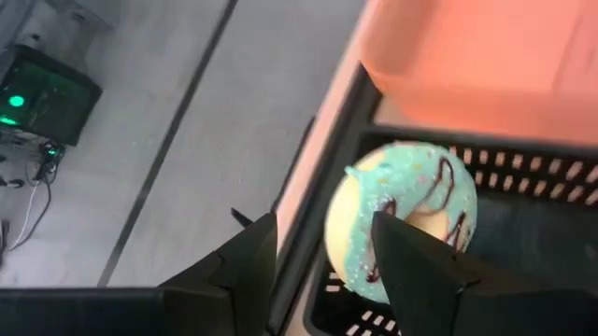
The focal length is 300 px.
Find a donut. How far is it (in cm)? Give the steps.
Pixel: (409, 181)
Edge pixels: (330, 260), (465, 168)
Span in pixels = √((465 − 330)² + (260 − 168)²) = 163 px
Real span ≈ 7.7 cm
Distance = focal length × real span ÷ span in pixels = 300 × 7.7 ÷ 163 = 14.2 cm
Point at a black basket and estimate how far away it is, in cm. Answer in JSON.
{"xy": [536, 178], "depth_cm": 14.9}
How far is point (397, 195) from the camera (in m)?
0.132
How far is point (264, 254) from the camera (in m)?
0.080
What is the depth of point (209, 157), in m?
1.509
